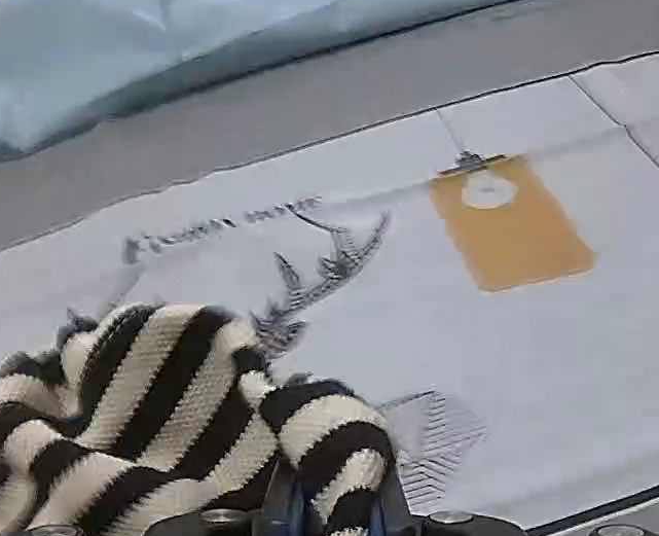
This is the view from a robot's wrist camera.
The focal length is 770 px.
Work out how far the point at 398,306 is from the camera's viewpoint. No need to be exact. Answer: ~37 centimeters
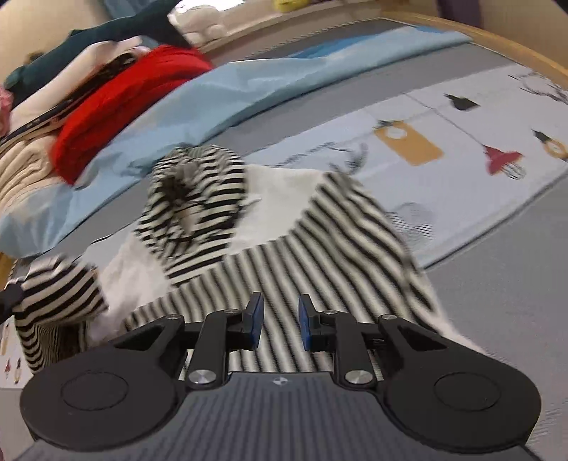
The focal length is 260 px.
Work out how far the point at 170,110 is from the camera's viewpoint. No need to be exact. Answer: ~57 centimeters
